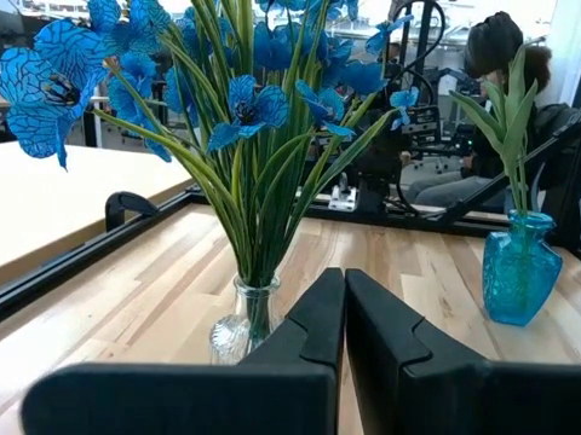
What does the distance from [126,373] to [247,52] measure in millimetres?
194

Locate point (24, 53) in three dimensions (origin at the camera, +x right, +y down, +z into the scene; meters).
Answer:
(-0.072, -0.045, 0.110)

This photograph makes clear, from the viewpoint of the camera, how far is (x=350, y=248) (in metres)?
0.64

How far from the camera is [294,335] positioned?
0.221 ft

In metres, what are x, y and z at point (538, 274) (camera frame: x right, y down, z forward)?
(0.276, 0.064, 0.419)

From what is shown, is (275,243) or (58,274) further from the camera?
(58,274)

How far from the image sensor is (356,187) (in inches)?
33.33

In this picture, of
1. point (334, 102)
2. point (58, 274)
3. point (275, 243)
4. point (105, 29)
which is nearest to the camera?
point (105, 29)

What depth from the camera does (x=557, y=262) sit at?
414 mm

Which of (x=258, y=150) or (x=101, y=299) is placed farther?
(x=101, y=299)

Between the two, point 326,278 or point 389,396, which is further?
point 326,278

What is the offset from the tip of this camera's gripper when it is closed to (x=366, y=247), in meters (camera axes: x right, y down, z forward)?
(0.110, 0.029, 0.537)

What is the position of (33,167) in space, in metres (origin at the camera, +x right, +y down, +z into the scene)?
(-0.654, -0.128, 1.027)

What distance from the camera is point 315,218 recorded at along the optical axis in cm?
77.0

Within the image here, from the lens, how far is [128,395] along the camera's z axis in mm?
35

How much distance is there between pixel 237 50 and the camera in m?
0.20

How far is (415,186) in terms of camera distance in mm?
2241

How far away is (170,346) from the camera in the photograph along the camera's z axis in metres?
0.38

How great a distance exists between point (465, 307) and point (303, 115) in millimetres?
387

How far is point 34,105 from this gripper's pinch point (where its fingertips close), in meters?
0.10

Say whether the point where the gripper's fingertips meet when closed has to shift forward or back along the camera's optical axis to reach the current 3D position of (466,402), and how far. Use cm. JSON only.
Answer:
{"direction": "back", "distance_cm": 6.7}

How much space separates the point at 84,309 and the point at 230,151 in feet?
1.10

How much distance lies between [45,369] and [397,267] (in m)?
0.44

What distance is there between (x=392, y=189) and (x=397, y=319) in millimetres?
735

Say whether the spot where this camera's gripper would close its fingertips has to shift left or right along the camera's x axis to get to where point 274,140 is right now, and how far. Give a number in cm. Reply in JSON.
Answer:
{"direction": "left", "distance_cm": 2.4}

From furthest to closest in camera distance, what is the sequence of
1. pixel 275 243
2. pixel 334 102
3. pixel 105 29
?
pixel 275 243 → pixel 334 102 → pixel 105 29

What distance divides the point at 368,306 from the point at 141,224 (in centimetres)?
63.1
